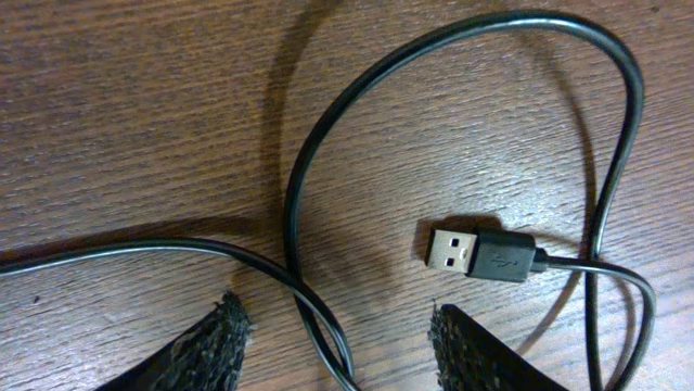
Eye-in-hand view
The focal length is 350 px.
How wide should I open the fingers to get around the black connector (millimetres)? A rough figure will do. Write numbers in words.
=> fifteen millimetres
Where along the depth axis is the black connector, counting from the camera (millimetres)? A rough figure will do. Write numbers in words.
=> one hundred two millimetres
